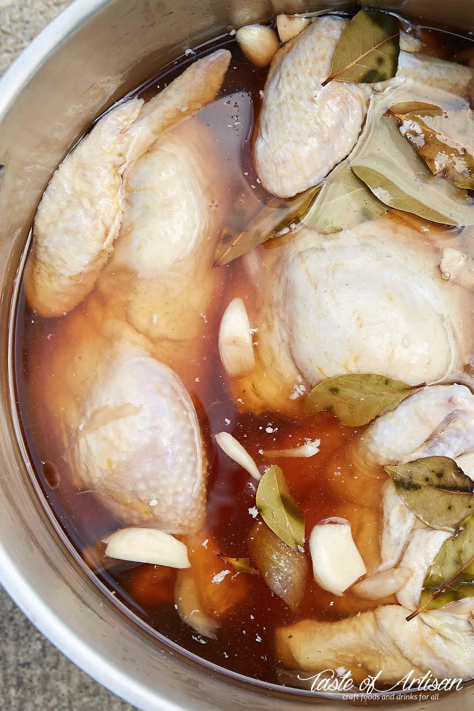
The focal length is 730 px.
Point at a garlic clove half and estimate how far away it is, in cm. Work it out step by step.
Position in the image: (147, 547)
Endpoints: (104, 540), (187, 554)
Size in pixels = √((187 − 104)² + (554 − 540)²) = 84 px
Actual size ≈ 3.4 cm
Depth = focal length × actual size / size in pixels = 730 × 3.4 / 84 = 29.5 cm
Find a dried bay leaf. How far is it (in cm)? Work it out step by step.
Position in the image: (357, 397)
Endpoints: (304, 404), (419, 385)
Size in pixels = √((419 − 304)² + (404 − 385)²) = 117 px
Actual size ≈ 4.5 cm
Depth = focal length × actual size / size in pixels = 730 × 4.5 / 117 = 28.1 cm
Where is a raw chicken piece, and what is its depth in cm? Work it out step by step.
Position in the image: (102, 188)
Endpoints: (29, 301), (219, 49)
Size in pixels = √((219 − 29)² + (301 − 49)²) = 316 px
Actual size ≈ 12.8 cm
Depth = focal length × actual size / size in pixels = 730 × 12.8 / 316 = 29.6 cm
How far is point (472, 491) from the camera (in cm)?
28.4
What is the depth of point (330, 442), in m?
0.302
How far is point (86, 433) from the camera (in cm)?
29.4
